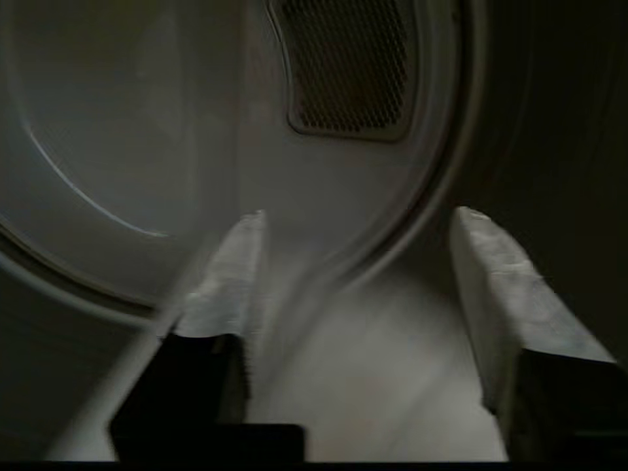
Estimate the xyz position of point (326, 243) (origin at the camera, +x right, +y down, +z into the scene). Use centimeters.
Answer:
(1.8, 1.0, 57.7)

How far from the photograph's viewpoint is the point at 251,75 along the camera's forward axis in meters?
0.508

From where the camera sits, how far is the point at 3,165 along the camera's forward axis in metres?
0.482

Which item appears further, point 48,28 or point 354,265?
point 354,265

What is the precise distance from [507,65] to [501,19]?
0.054 meters

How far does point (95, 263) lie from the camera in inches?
21.46

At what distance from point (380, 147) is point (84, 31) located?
365 millimetres

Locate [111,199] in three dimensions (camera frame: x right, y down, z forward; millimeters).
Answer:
(-251, -45, 538)

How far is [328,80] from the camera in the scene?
524mm

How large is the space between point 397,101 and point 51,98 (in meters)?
0.405

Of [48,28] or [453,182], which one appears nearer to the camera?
[48,28]

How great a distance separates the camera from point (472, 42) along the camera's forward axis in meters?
0.526

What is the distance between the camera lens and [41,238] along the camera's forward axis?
0.513 meters

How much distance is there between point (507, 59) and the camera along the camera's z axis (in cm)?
51.6

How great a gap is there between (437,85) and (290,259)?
29.5 cm

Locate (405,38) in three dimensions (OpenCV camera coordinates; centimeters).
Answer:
(11.4, -24.3, 52.2)

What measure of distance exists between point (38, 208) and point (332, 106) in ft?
1.219

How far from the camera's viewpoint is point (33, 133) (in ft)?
1.601

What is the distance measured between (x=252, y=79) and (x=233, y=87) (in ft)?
0.080

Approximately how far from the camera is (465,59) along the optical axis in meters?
0.535

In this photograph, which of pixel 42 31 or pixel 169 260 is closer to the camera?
pixel 42 31
